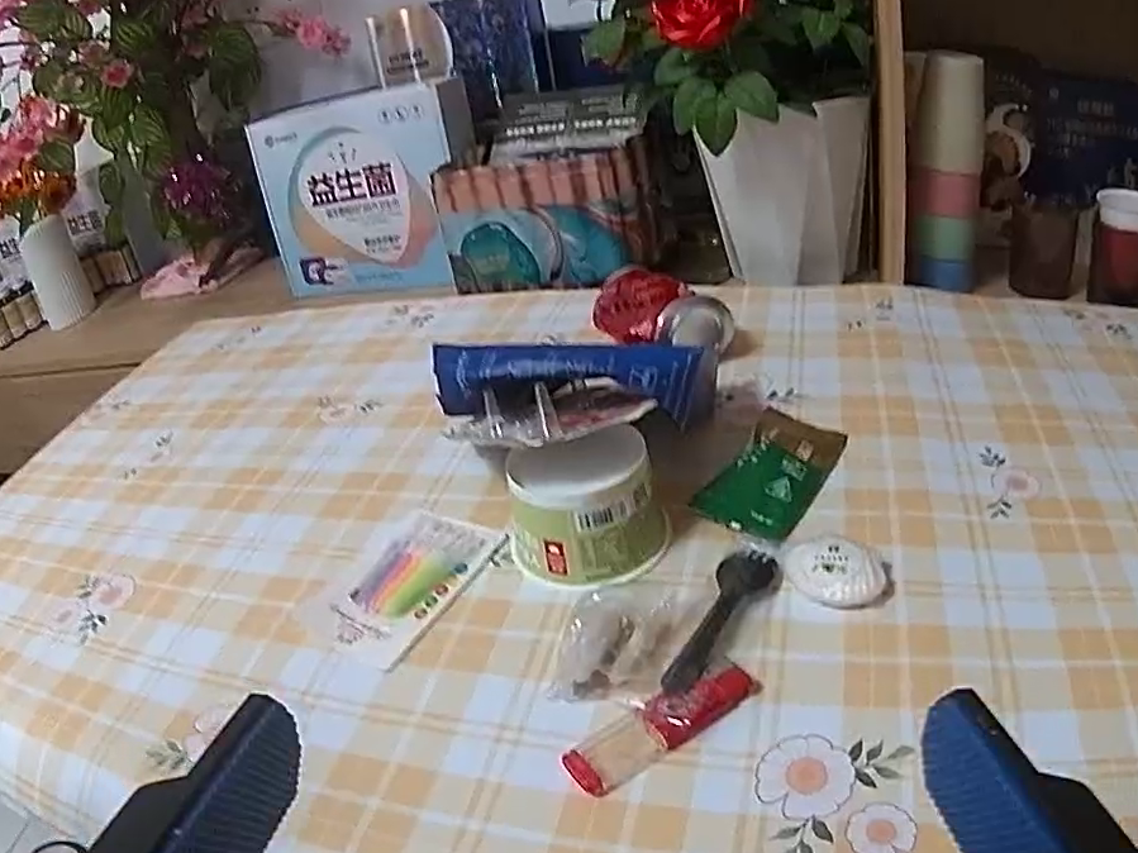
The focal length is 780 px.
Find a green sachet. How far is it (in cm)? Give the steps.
Pixel: (772, 475)
Edges: (741, 453), (813, 503)
Span in the image = sqrt((813 - 741)**2 + (503 - 453)**2) = 88 px
Real span ~ 4.9 cm
Distance from the camera = focal length * real span / span in the image = 780 * 4.9 / 88 = 43.4 cm
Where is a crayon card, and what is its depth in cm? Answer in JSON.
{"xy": [418, 582], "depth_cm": 40.5}
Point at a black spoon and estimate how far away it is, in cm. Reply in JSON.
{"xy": [722, 618], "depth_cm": 34.9}
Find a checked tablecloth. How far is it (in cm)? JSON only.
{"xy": [1057, 561], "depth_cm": 35.8}
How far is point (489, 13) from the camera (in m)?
0.770
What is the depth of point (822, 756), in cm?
29.2
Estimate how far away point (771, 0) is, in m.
0.556
